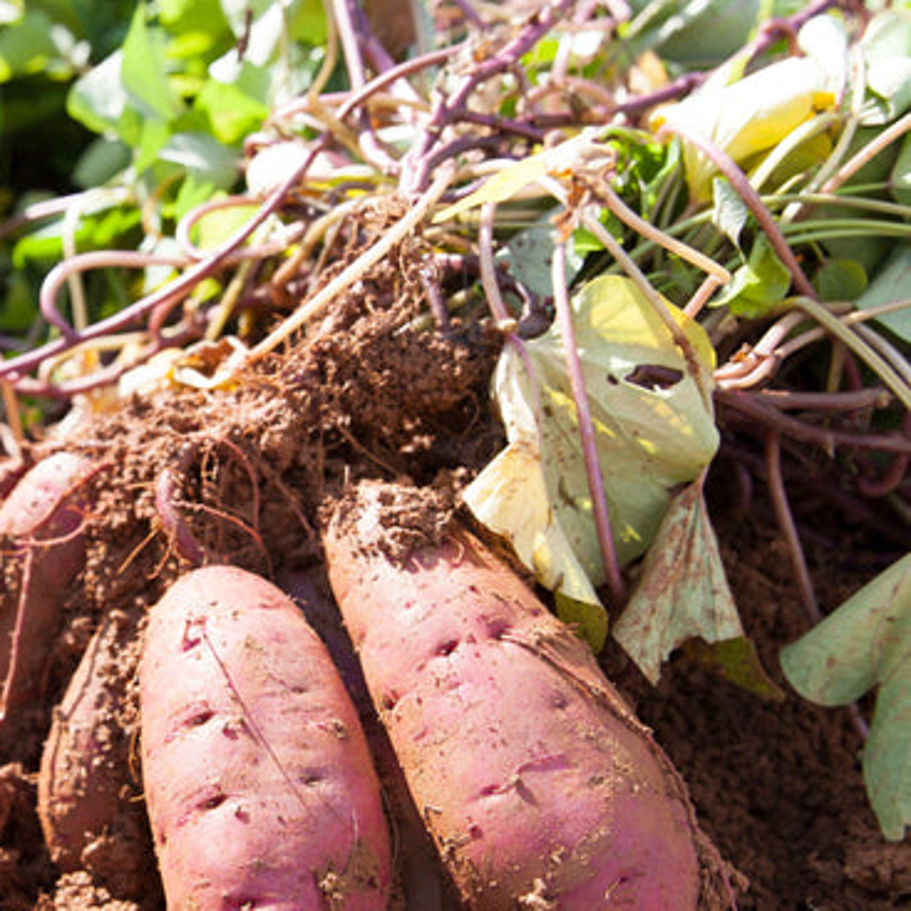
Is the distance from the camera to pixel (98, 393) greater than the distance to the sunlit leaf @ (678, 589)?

yes

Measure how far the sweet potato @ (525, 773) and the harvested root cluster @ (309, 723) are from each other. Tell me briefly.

Roughly 2.5 in in a straight line.

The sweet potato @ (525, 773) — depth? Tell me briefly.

Looks like 19.9 in.

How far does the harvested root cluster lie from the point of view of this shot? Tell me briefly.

Estimated at 20.8 in.

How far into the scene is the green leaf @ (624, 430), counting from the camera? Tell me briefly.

About 21.5 in from the camera.

